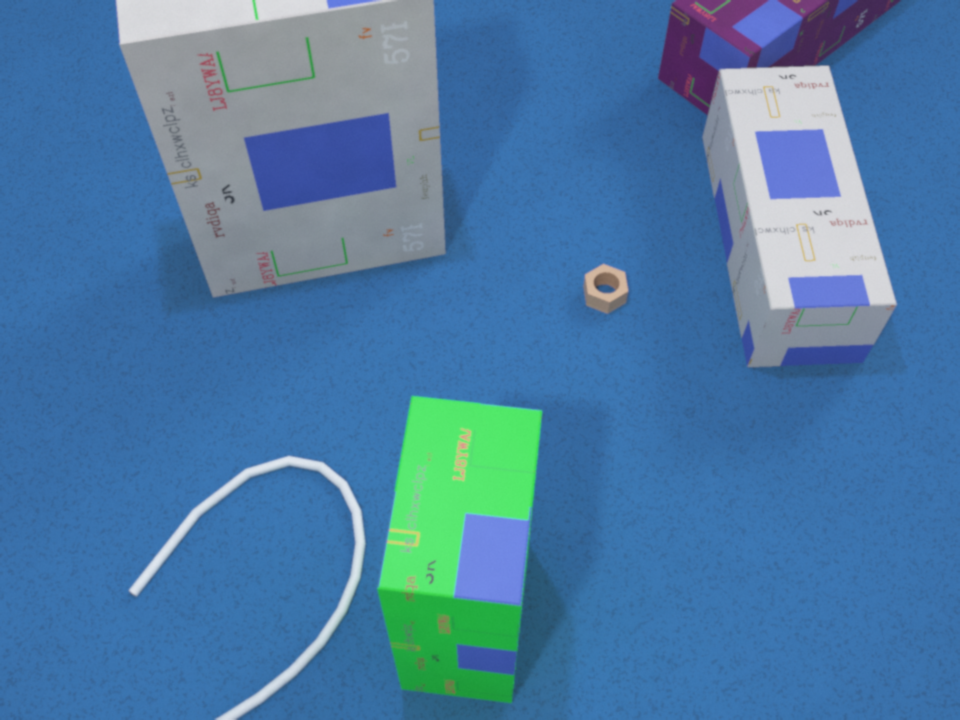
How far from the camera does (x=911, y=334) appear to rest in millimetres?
700

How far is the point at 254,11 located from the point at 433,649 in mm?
319

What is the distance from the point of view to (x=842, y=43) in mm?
829

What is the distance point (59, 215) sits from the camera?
0.749m

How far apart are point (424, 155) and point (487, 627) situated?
29.2 cm

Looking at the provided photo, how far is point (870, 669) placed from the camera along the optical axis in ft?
1.938

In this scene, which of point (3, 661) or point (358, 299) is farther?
point (358, 299)

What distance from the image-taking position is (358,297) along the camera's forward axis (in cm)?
71.5

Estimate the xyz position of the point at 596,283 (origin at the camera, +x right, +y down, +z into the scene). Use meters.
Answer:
(0.075, -0.050, 0.716)

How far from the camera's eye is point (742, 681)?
58.8 cm

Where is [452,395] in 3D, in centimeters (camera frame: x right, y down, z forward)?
(-1.7, 2.2, 67.7)

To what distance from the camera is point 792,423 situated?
66.7cm

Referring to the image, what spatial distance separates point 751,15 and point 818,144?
0.375 ft

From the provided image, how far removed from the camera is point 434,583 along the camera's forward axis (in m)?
0.449

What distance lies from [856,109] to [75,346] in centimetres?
56.4

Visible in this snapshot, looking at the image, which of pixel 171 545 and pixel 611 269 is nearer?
pixel 171 545
